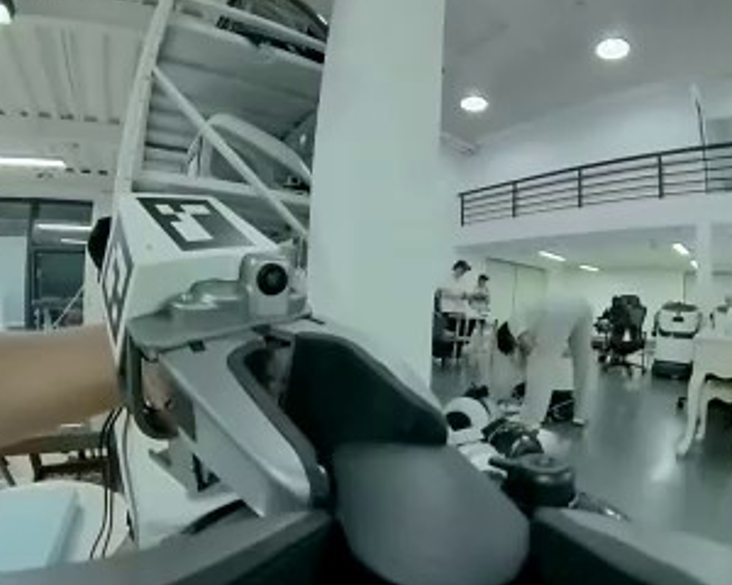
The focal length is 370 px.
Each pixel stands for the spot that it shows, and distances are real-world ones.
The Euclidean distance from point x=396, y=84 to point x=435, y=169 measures 9.2 in.
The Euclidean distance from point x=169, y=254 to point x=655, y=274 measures 298.5 in.
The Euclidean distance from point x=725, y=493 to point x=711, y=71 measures 265.4 in.
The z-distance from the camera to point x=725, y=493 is 44.7 in.
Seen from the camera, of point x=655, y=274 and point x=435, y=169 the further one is point x=655, y=274.
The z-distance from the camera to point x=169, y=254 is 6.8 in.
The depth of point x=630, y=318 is 168.7 in.
